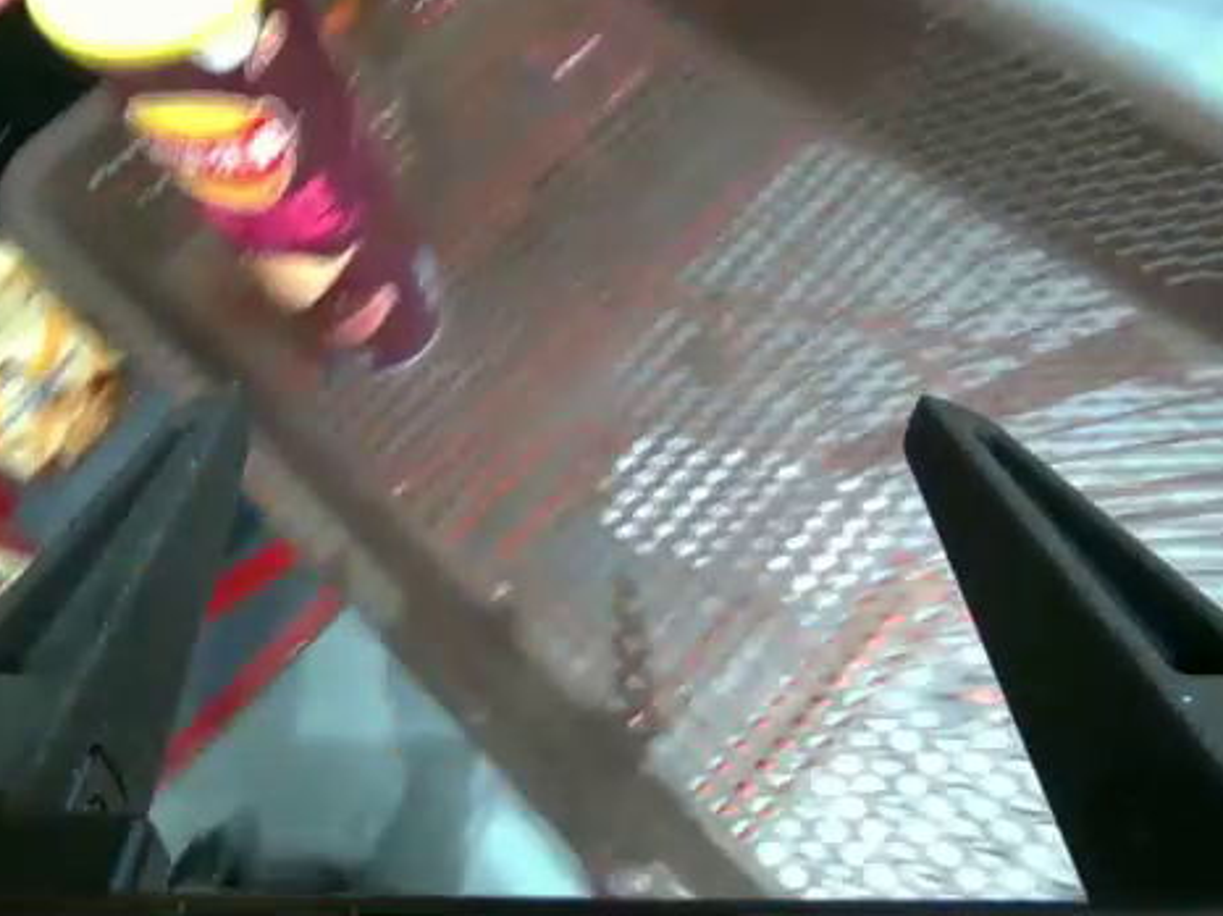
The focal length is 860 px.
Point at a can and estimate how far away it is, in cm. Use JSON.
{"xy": [198, 40], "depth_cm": 23.1}
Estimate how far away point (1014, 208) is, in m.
0.407
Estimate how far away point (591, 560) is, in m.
0.382
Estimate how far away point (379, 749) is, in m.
1.138
